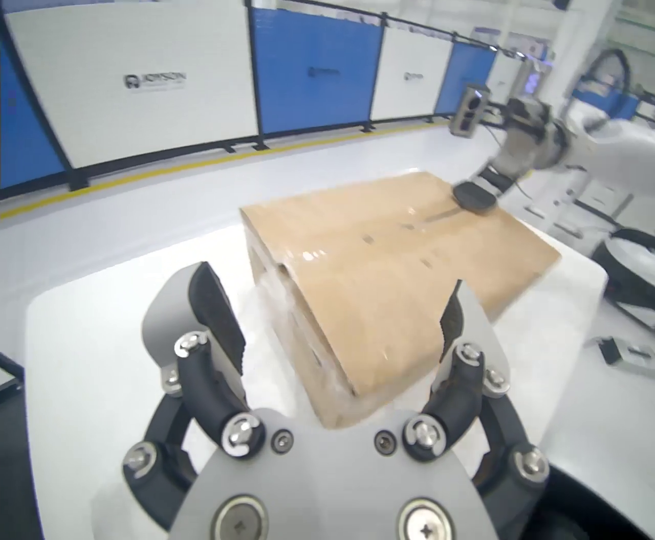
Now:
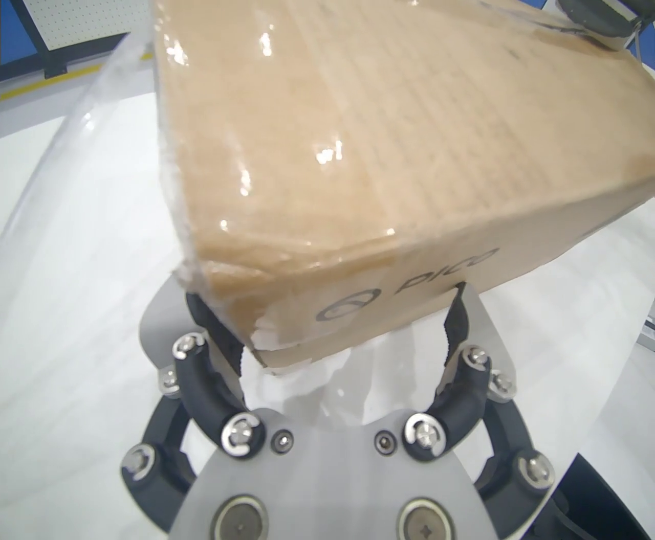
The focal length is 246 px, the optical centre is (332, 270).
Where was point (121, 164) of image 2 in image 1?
hidden
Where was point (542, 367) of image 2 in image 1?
hidden
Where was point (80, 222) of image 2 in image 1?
hidden
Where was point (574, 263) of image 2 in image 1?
[512, 321]
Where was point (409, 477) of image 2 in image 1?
on the gripper
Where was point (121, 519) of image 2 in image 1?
hidden
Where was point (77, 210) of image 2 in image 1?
hidden
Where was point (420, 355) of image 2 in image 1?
[409, 399]
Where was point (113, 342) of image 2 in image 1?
hidden
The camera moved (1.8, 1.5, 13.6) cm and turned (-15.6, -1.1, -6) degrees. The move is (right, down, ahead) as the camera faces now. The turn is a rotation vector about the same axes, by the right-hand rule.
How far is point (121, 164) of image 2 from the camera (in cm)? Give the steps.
In image 1: hidden, so can't triangulate
Estimated depth: about 25.0 cm
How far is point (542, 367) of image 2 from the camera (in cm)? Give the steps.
In image 1: hidden, so can't triangulate
Estimated depth: about 21.2 cm
